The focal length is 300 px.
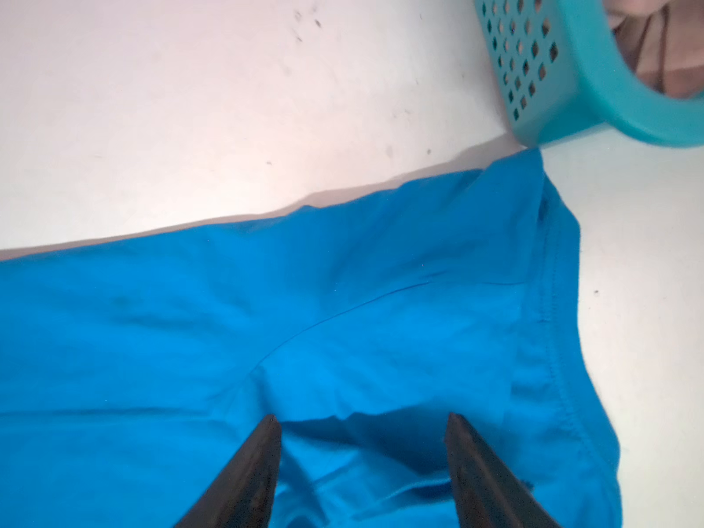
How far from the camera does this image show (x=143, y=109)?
20.7 centimetres

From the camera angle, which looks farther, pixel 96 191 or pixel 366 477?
pixel 96 191

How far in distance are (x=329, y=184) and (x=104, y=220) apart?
154 mm

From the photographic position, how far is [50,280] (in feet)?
0.657

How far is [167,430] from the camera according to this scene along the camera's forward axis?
0.193 m

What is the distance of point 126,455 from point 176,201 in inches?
6.20

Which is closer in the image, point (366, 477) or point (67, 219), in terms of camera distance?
point (366, 477)

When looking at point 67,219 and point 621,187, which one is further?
point 67,219

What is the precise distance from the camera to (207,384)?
190mm

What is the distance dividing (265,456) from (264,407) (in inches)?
4.60

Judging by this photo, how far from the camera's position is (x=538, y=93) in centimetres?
13.9

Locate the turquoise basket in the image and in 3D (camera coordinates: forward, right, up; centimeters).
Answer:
[639, 115], at (8.7, 8.6, 4.2)

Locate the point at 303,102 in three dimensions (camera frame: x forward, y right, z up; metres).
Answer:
(0.200, -0.033, 0.102)

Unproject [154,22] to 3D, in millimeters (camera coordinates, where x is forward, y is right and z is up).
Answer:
(209, -138, 158)

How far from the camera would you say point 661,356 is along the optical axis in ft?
0.592

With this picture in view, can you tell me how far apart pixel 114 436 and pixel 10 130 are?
0.693 feet

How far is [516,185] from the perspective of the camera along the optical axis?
0.167 meters

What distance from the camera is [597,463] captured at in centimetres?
17.8
